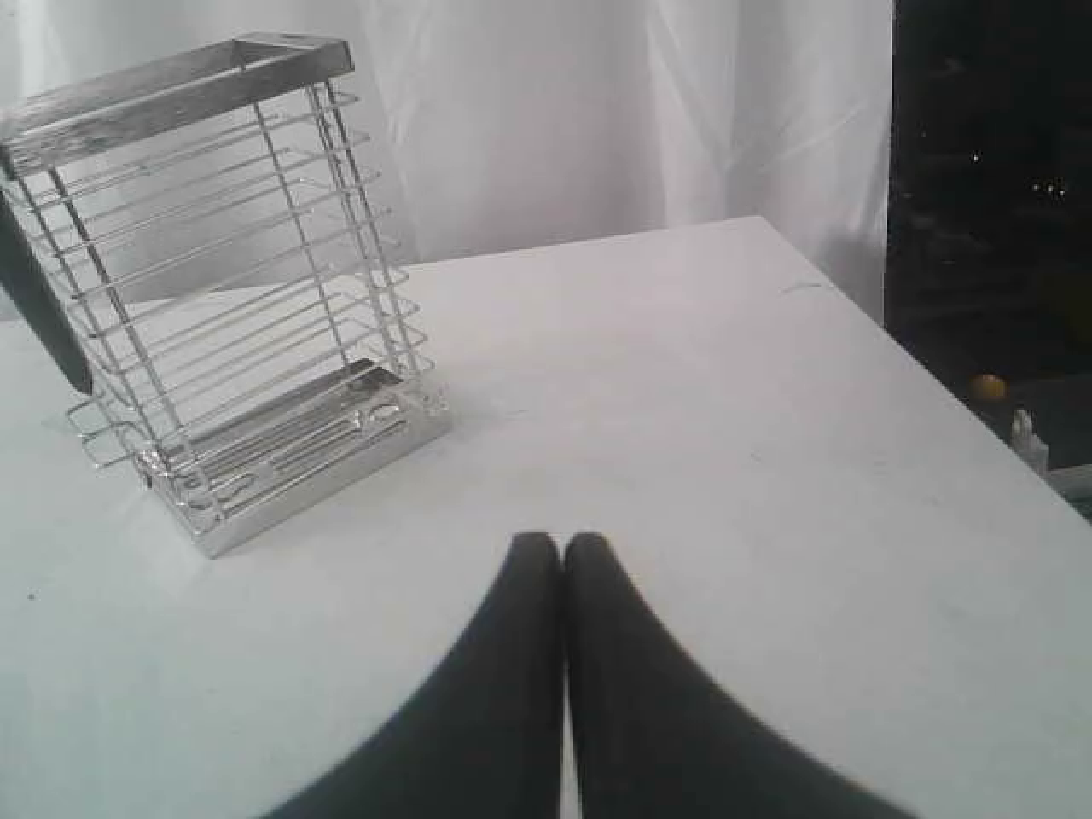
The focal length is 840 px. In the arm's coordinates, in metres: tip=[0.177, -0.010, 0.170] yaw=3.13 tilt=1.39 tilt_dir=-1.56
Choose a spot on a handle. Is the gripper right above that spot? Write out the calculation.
Handle: pixel (62, 336)
Going straight down, the gripper lands: below the picture
Gap right in the picture ≈ -0.216 m
Gap up in the picture ≈ 0.238 m
Picture right, in the arm's axes = (cos(yaw), sin(yaw)) = (cos(3.13), sin(3.13)) = (-1.000, 0.012)
Picture up, in the arm's axes = (-sin(yaw), cos(yaw)) = (-0.012, -1.000)
Move = gap right × picture right + gap up × picture up = -0.216 × (-1.000, 0.012) + 0.238 × (-0.012, -1.000) = (0.213, -0.241) m
Target = tip + move = (0.177, -0.010) + (0.213, -0.241) = (0.390, -0.251) m
Length of the move = √(0.213² + (-0.241)²) = 0.322 m
Lined up (within 0.02 m)? 0.322 ≥ 0.02, so no
